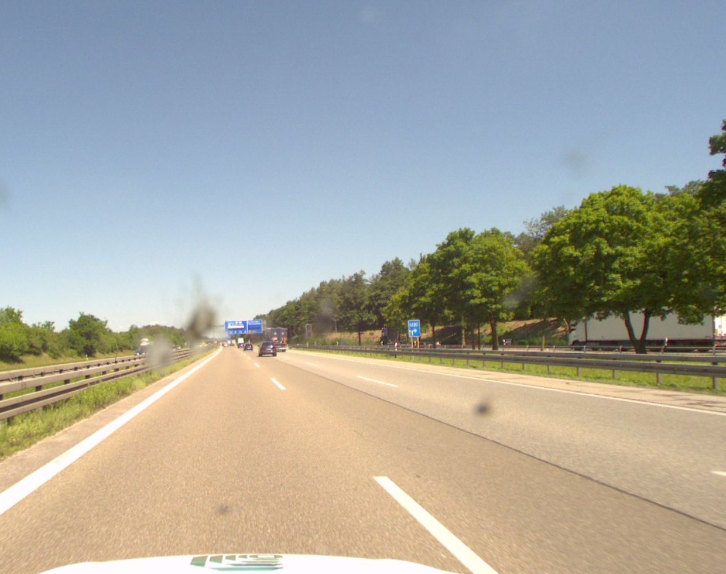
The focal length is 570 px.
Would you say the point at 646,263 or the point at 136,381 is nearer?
the point at 136,381

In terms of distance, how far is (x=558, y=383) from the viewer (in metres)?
20.0

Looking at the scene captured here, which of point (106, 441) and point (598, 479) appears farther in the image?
point (106, 441)

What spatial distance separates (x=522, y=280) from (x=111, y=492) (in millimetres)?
50055

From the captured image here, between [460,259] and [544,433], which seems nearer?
[544,433]

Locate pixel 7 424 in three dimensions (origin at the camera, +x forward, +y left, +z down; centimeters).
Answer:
(782, 558, 211)

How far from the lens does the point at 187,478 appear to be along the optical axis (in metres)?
5.90

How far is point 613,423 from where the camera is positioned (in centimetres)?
1078

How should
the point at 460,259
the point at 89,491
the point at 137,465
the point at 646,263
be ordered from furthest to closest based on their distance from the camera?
the point at 460,259, the point at 646,263, the point at 137,465, the point at 89,491

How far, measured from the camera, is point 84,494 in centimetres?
497

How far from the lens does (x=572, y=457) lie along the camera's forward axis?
24.6ft

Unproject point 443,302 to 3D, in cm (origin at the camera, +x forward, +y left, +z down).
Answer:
(6061, -728, 173)

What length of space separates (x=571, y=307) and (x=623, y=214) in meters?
5.97

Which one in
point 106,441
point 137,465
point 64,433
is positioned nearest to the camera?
point 137,465

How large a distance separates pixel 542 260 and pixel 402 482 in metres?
34.8

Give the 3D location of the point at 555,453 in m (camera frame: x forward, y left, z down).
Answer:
(7.99, -2.37, 2.15)

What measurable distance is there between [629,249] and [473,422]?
29.2 m

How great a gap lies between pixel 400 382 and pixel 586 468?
1322 centimetres

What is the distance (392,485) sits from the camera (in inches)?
233

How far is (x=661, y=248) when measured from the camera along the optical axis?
121 feet

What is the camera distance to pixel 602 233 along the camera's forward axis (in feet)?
121

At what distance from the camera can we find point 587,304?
38.3 m

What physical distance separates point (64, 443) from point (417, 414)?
682 centimetres
